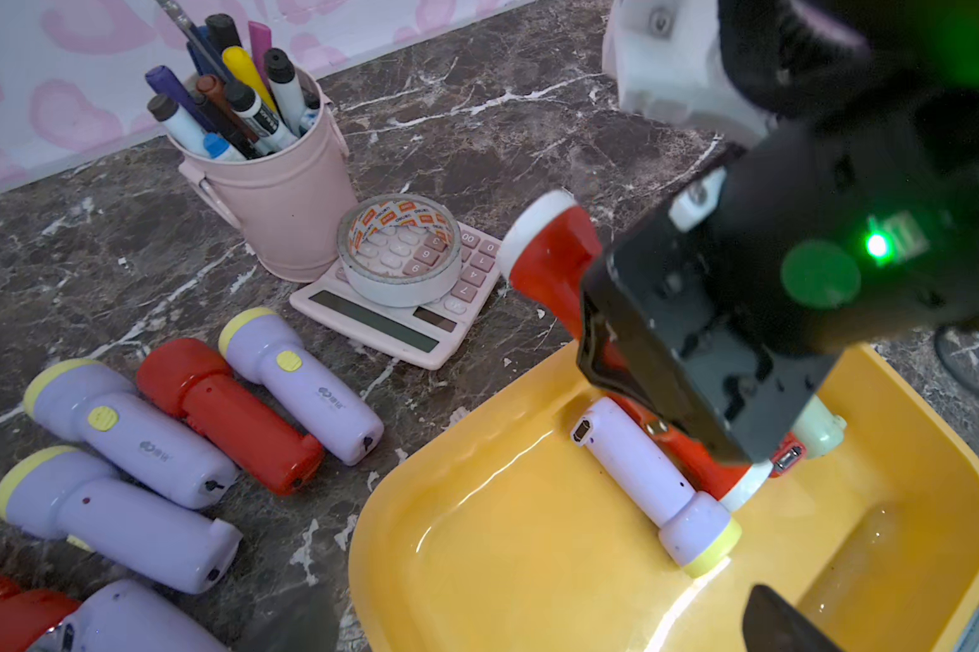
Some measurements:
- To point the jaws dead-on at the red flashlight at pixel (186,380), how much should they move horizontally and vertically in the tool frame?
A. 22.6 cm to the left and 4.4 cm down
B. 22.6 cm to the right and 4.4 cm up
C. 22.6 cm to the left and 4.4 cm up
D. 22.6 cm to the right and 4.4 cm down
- A
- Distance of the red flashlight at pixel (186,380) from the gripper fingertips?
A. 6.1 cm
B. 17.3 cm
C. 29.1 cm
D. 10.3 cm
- C
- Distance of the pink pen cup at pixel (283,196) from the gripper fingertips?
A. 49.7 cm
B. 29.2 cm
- B
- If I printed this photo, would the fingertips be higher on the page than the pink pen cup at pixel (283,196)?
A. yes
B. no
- B
